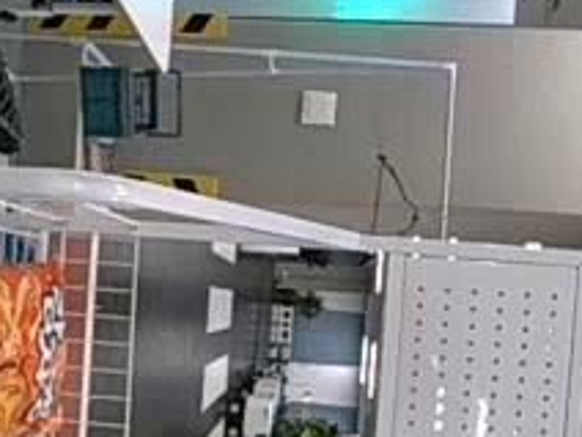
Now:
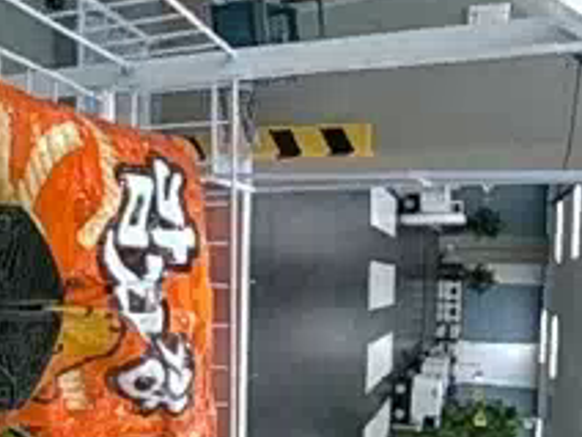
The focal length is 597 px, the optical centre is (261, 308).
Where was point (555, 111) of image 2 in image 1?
[368, 186]
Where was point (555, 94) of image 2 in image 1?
[368, 173]
